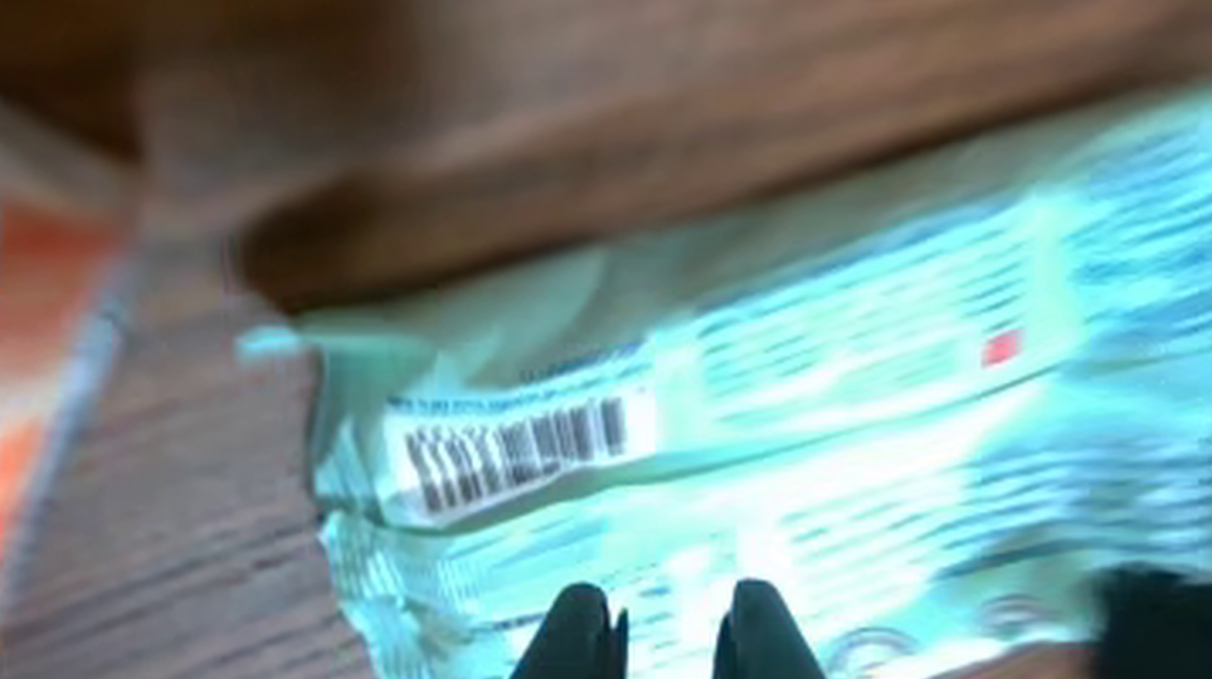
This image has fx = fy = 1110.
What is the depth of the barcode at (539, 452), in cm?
12.0
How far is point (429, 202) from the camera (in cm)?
12.2
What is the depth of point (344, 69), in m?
0.113
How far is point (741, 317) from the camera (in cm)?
11.8
